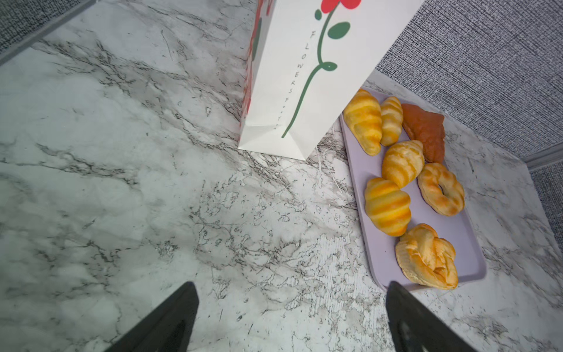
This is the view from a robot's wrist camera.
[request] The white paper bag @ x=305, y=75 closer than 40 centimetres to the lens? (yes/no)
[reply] yes
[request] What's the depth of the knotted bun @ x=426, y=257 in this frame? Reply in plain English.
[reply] Its depth is about 28.5 centimetres.
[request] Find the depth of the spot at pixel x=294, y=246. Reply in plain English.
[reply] Maybe 26.5 centimetres.
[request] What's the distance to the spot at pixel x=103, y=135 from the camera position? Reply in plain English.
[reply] Approximately 23.2 centimetres.
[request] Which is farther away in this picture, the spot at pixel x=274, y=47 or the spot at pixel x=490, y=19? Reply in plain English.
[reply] The spot at pixel x=490, y=19 is deeper.
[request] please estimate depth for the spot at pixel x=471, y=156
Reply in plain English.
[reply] About 52.7 centimetres from the camera.
